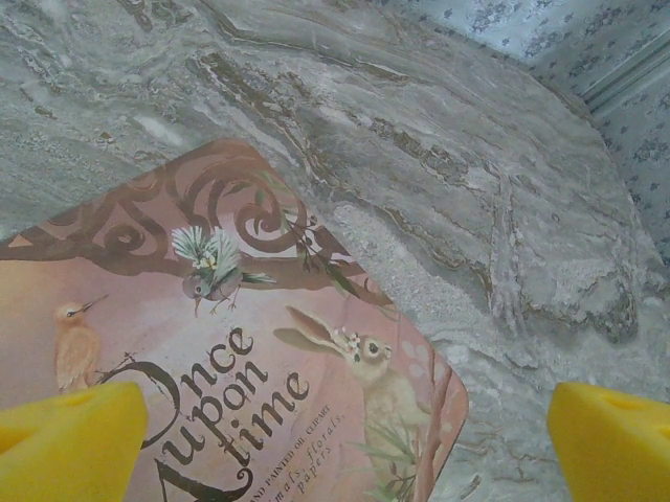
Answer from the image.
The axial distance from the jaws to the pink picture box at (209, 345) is 5 centimeters.
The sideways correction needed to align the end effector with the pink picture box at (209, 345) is 5 centimeters left.
